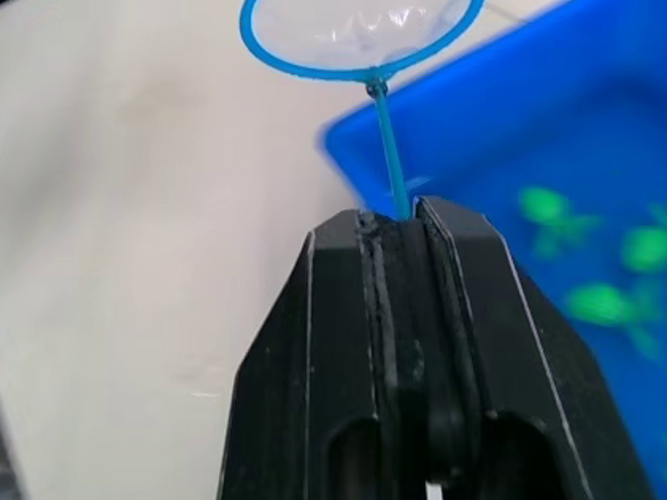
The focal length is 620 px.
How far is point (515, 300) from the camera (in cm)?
6.8
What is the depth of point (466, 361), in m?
0.062
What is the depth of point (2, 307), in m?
0.384
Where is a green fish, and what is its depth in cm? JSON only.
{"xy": [543, 207], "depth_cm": 30.6}
